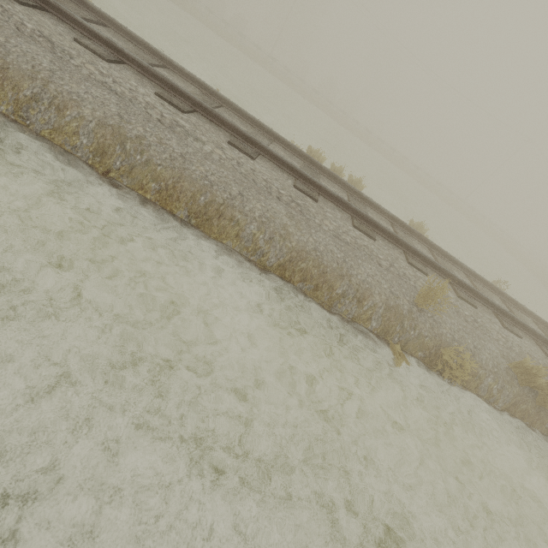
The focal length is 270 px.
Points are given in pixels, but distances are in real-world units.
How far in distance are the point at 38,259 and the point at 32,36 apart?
11.9ft

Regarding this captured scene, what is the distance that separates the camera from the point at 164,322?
3344 mm

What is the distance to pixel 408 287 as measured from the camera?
5.19 metres

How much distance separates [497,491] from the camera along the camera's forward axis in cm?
437

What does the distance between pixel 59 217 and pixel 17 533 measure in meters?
3.18

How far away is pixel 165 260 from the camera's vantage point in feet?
12.5

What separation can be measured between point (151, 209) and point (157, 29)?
59.9 feet

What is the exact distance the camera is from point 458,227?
2517cm

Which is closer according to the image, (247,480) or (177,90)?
(247,480)

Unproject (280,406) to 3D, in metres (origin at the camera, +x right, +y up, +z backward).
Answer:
(0.08, -1.63, -3.38)

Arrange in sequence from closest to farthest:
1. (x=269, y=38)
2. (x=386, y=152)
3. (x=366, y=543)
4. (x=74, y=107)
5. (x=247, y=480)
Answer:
(x=247, y=480) → (x=366, y=543) → (x=74, y=107) → (x=386, y=152) → (x=269, y=38)

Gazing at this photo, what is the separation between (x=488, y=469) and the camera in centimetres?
462

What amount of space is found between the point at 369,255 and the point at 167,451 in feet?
14.1

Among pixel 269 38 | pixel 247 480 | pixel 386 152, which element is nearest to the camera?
pixel 247 480

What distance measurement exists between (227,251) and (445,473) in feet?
15.1

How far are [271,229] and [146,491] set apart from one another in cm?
327

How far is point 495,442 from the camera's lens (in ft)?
16.2

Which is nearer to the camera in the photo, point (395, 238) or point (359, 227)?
point (359, 227)

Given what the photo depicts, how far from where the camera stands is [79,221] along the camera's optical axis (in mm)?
3594

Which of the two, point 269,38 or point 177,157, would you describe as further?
point 269,38

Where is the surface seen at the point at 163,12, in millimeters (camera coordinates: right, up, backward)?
(-8264, 19497, -20422)

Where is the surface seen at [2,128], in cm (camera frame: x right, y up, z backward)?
(-345, 184, -347)

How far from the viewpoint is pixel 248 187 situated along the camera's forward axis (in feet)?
14.7
